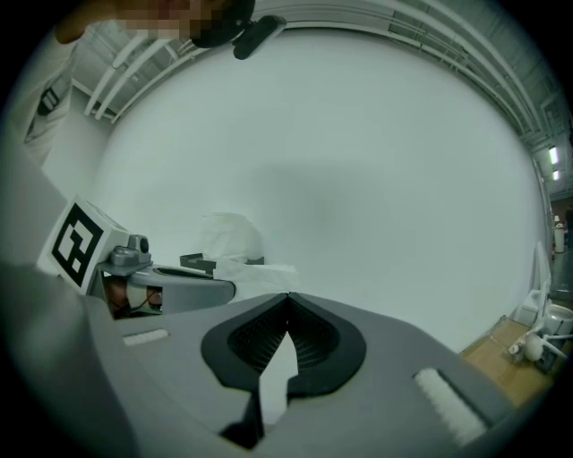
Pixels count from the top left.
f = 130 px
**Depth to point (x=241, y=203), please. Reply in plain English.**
The distance from the camera to point (x=241, y=203) is 0.329 meters.

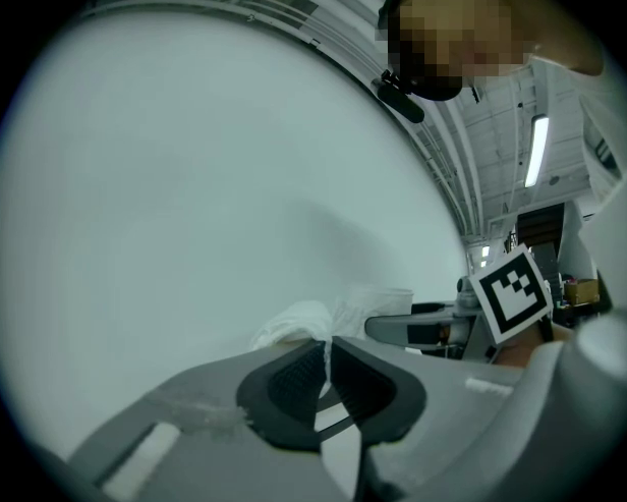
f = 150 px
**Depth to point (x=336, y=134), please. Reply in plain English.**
The distance from the camera to point (x=336, y=134) is 0.403 meters.

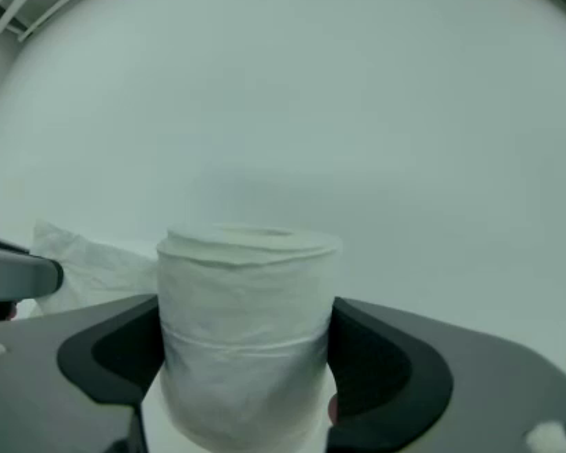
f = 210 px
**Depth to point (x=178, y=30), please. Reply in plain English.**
The distance from the camera to point (x=178, y=30) is 0.330 meters.

